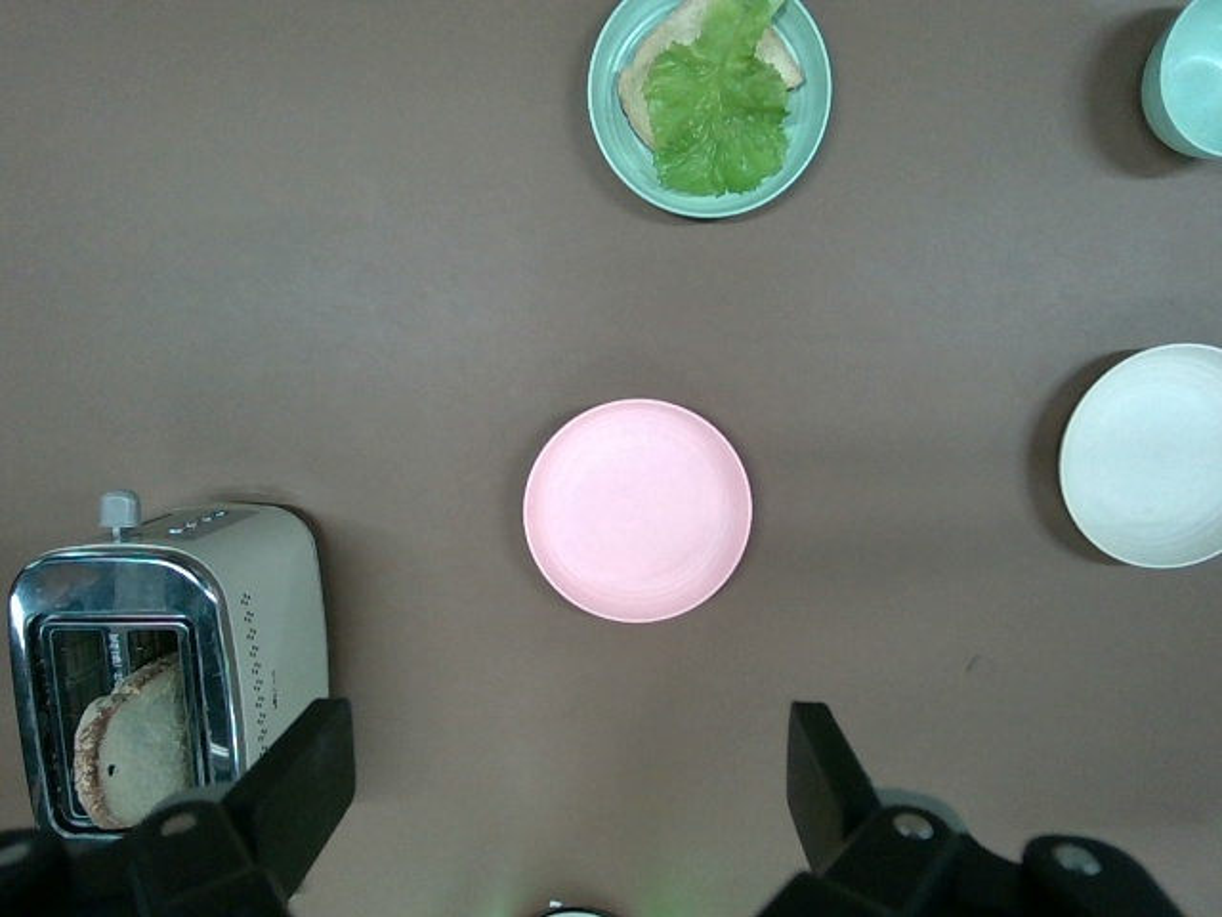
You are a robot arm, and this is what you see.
**Question:** Give your best guess for how wide the pink plate at (636, 511) is.
A: 13.6 cm B: 9.3 cm C: 20.0 cm
**Answer:** C: 20.0 cm

**Question:** Give me the depth of the beige plate at (1146, 453).
A: 65.5 cm B: 96.9 cm C: 44.2 cm
**Answer:** A: 65.5 cm

